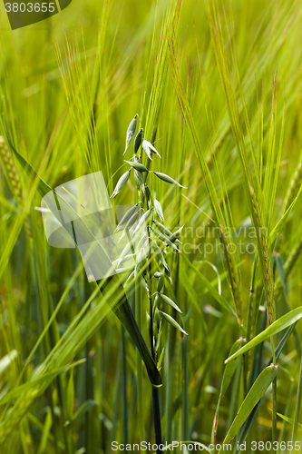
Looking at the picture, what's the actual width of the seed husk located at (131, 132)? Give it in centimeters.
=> 0.4 cm
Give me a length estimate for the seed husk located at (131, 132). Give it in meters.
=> 0.023 m
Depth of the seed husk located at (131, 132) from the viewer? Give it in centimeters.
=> 19.6 cm
